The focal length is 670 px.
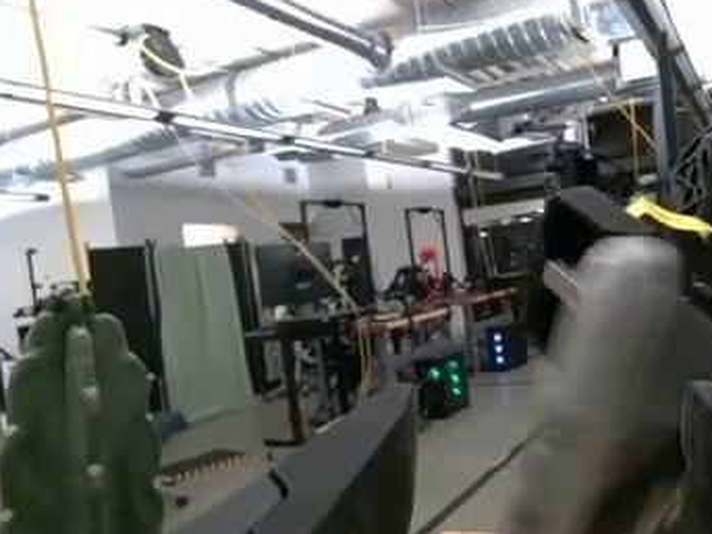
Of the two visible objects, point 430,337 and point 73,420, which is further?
point 430,337

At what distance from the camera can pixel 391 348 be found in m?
5.421

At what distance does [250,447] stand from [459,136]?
3150 millimetres

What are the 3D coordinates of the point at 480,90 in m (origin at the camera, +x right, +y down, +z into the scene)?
(1.062, -1.492, 5.631)

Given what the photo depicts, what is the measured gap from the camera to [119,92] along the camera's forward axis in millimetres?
5156

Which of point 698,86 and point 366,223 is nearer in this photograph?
point 698,86

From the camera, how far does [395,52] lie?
5012mm

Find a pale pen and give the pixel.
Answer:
(586,395)

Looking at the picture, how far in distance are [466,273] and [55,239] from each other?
11.330 feet

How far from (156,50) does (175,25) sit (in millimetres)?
229

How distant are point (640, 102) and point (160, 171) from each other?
407.7cm

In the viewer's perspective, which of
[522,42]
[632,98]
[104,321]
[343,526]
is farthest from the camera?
[632,98]

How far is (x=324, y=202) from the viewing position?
5.947 m

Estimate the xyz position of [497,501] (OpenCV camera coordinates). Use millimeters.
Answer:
(733, 1222, 3388)

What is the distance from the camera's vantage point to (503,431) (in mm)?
4585

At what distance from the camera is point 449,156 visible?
6.108m

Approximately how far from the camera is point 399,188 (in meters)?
6.093

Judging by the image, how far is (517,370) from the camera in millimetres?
6193
